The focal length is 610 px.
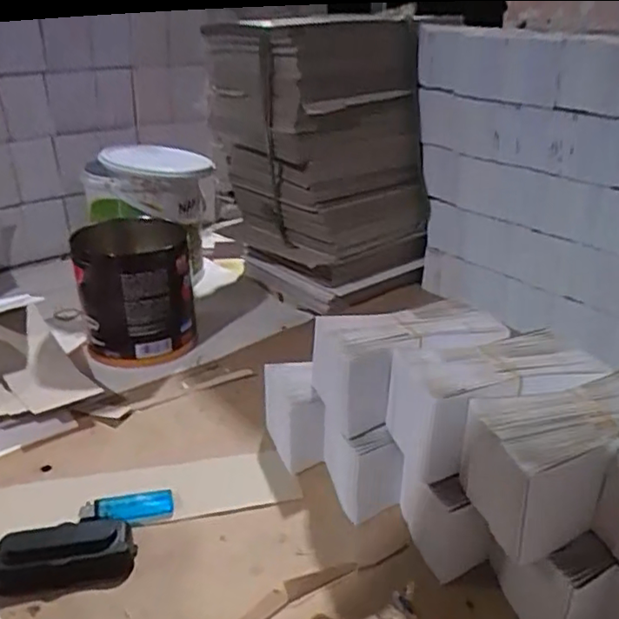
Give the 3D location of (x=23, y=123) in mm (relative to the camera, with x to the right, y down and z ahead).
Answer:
(-491, -318, 1048)

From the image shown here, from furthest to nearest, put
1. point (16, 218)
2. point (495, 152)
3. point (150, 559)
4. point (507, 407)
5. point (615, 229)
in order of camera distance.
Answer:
point (16, 218) > point (495, 152) > point (615, 229) > point (150, 559) > point (507, 407)

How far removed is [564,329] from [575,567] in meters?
0.466

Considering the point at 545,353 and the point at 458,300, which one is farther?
the point at 458,300

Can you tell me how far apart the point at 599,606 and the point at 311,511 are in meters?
0.242

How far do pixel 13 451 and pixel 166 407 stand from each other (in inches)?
6.40

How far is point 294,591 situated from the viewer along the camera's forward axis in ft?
1.552

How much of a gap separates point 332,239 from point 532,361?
0.420m

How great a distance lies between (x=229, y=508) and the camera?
0.564 metres

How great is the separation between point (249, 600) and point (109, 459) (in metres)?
0.241

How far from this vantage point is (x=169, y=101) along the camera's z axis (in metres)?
1.203

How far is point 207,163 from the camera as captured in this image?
1.016m

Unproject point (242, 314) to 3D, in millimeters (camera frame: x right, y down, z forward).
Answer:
(-101, 7, 932)

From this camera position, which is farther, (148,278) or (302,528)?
(148,278)

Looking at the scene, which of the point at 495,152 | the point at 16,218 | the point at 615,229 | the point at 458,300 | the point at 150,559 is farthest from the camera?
the point at 16,218

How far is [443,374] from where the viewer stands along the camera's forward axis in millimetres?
495

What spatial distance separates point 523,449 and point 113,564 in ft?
1.086

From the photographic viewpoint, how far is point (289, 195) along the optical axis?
90.0cm

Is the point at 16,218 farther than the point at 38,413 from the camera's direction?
Yes

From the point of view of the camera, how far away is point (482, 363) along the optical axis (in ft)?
1.678

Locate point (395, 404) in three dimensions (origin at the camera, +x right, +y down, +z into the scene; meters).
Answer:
(0.071, 0.079, 0.508)

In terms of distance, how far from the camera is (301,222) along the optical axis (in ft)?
2.951

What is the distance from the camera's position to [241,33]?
2.856 ft
